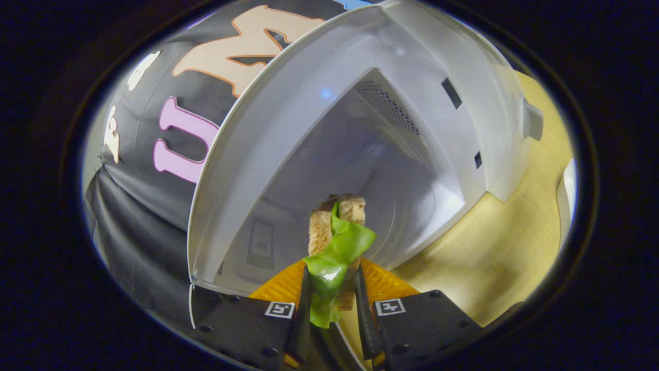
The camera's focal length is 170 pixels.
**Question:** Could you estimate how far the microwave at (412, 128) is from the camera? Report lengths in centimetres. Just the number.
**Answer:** 11.0

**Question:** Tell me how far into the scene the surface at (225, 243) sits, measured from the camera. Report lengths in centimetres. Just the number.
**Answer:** 10.0

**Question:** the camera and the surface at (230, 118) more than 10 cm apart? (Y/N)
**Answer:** N

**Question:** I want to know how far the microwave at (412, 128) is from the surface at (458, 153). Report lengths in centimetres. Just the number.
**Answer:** 4.4

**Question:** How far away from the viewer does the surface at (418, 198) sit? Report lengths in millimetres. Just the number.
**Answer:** 202

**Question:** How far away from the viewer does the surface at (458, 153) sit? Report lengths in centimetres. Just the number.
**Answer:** 9.7

